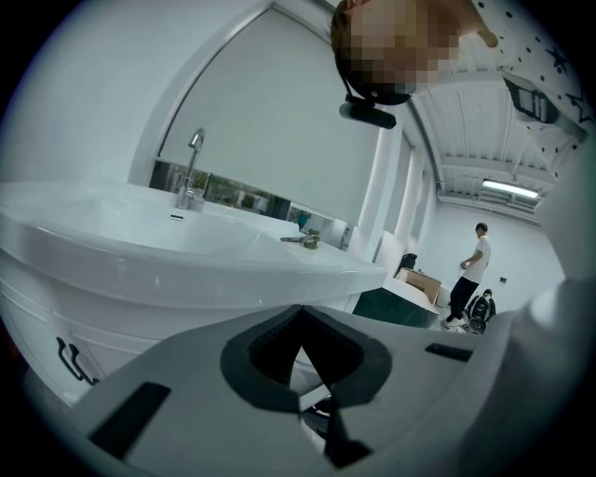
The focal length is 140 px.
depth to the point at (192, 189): 15.4 in.
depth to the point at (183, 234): 13.9 in.
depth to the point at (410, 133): 57.7 in.
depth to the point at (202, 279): 4.1 in.
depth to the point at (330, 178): 38.8 in.
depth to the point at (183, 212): 14.8 in.
